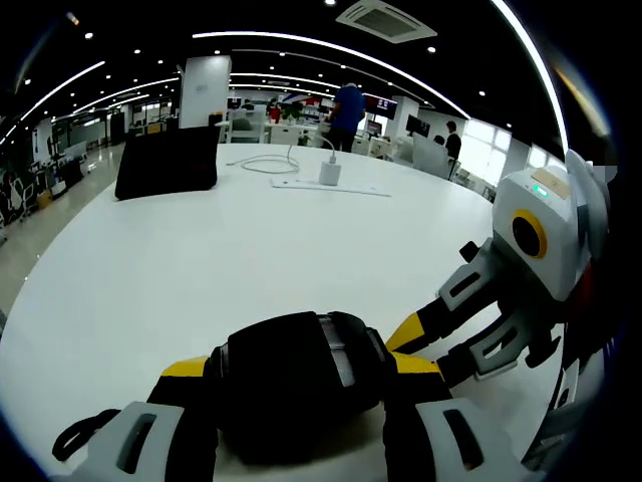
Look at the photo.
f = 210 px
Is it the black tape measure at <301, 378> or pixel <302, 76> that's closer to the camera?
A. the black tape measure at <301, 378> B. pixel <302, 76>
A. the black tape measure at <301, 378>
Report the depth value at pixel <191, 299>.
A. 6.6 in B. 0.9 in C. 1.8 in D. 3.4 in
A. 6.6 in
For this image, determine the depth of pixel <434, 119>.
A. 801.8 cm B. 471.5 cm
B. 471.5 cm
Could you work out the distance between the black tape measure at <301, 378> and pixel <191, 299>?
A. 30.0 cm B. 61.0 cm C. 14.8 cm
C. 14.8 cm
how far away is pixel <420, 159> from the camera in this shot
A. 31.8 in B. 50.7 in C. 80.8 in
B. 50.7 in
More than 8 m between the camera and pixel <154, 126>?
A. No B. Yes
A. No
